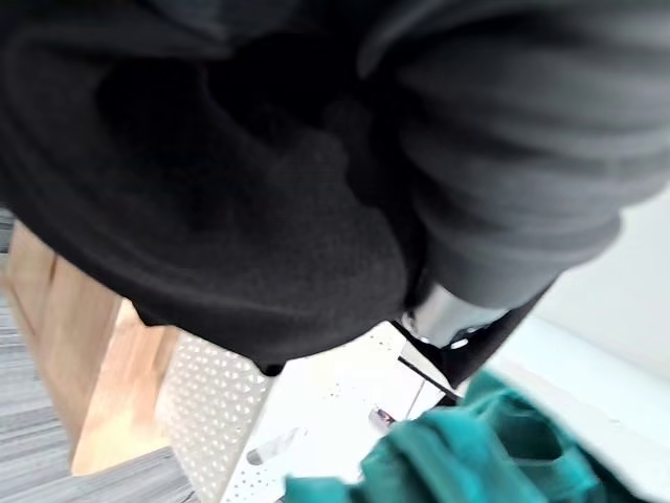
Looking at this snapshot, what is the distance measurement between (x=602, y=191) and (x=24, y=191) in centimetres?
11.8

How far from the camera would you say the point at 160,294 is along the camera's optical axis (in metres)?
0.078

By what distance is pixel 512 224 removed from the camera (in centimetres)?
6.9

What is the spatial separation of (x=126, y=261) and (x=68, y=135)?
0.027 metres

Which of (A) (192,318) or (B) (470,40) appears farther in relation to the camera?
(A) (192,318)

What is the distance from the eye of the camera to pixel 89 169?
0.217 ft

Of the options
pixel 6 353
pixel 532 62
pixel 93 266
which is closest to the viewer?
pixel 532 62

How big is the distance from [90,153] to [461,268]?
0.287 feet

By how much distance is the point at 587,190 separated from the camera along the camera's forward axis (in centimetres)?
6.0

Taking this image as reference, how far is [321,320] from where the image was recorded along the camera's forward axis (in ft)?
0.282

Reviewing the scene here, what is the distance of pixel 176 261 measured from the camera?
0.247 feet

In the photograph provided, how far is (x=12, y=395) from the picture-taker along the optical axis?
0.670 metres

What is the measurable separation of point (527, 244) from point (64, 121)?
0.328ft

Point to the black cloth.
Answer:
(252, 200)

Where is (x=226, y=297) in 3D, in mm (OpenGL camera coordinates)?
(-30, -9, -82)

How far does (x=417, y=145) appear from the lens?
0.068 m

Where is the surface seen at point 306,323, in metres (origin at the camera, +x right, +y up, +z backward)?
(-0.010, -0.017, -0.086)

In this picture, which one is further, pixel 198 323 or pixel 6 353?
pixel 6 353
